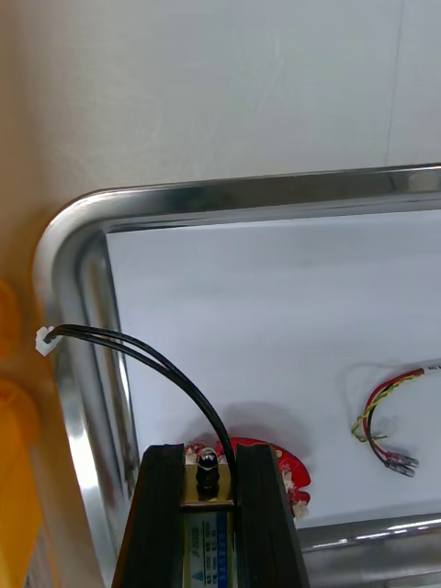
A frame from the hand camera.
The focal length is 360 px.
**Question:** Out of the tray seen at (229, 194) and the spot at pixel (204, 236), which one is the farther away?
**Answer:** the spot at pixel (204, 236)

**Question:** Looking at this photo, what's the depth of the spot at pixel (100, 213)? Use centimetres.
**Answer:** 15 cm

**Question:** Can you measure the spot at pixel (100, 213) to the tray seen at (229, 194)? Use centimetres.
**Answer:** 5 cm

